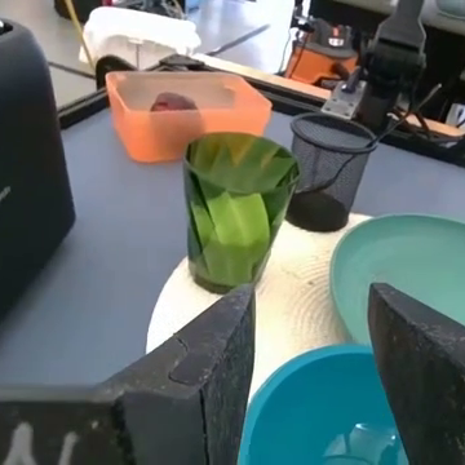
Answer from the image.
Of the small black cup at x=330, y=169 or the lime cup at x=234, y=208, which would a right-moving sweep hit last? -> the small black cup
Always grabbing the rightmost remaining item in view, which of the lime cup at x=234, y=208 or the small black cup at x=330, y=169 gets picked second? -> the lime cup
